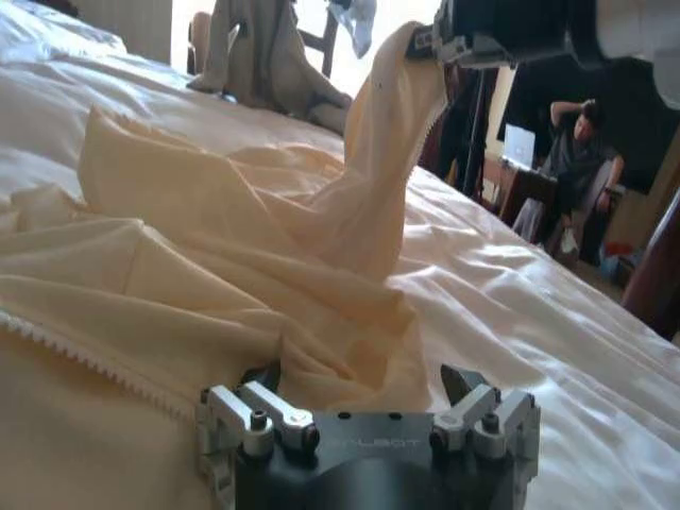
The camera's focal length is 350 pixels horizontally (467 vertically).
**what is distance of pixel (277, 124) to the camera
(in metres)**
Approximately 0.986 m.

**Is it more than 0.1 m from the camera to pixel (245, 262)?**
Yes.

**distance from pixel (23, 371) to pixel (245, 262), in metres?**
Approximately 0.115 m.

**For this image, is the camera closer to pixel (456, 55) or not, when compared with pixel (23, 371)?**
No.

**distance camera pixel (361, 390)
(in metres)**
Approximately 0.208 m.

**how far away is pixel (92, 374) from the camera in this shot
(in metres)**
Approximately 0.155 m.

**How far does the camera sit from pixel (129, 372), in metres?**
Approximately 0.157 m.

**I'm wondering how far pixel (129, 372) is from pixel (277, 124). (in metres)**
Approximately 0.896 m.

